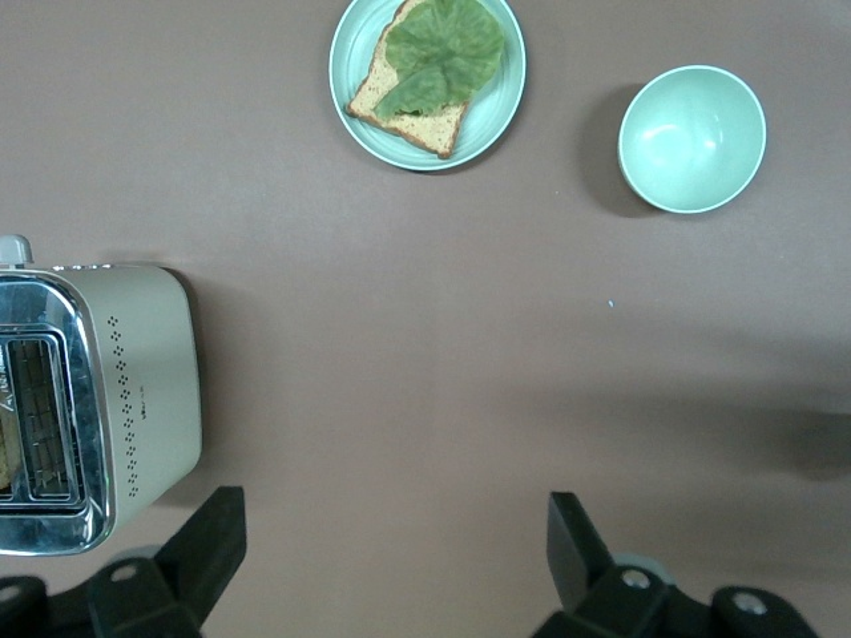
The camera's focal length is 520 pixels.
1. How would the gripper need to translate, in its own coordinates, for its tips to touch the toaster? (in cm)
left 26.7, up 0.5, forward 26.5
